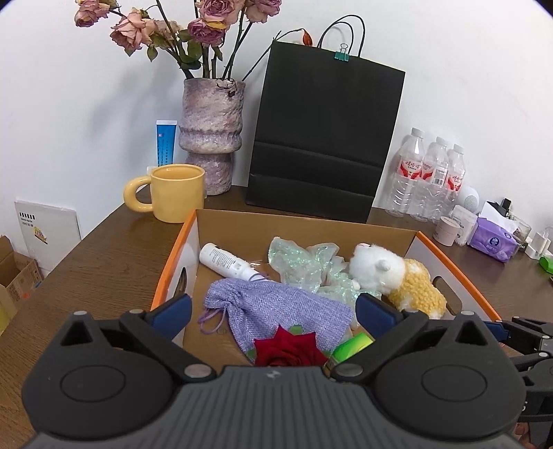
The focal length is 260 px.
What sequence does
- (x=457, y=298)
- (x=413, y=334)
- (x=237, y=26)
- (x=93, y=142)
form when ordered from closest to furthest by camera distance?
(x=413, y=334), (x=457, y=298), (x=237, y=26), (x=93, y=142)

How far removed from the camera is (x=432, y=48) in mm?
428

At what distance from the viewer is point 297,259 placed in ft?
0.962

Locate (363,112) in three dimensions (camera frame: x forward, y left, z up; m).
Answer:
(0.417, -0.162, 0.218)

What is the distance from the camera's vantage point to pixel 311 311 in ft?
0.726

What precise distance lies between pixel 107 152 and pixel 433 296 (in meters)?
0.785

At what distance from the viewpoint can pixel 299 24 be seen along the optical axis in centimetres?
43.3

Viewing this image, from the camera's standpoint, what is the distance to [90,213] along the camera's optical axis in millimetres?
677

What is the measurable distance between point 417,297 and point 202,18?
0.475 meters

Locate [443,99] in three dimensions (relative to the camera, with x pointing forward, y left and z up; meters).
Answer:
(0.491, -0.431, 0.338)

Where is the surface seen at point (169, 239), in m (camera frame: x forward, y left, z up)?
(0.368, 0.158, -0.010)

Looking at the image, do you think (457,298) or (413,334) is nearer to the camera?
(413,334)

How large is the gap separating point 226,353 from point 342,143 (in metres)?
0.398

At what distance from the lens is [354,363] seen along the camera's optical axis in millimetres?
63

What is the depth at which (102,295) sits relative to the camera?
0.245m

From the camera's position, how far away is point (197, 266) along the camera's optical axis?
31.1cm

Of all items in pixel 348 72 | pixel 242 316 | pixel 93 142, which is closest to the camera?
pixel 242 316

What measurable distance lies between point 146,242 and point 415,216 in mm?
619

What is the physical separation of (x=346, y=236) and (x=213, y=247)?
0.584 feet

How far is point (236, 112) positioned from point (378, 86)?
0.275 m

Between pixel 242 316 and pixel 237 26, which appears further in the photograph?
pixel 237 26

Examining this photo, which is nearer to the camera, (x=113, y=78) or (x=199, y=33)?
(x=199, y=33)

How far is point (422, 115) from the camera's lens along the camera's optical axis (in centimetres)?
51.9
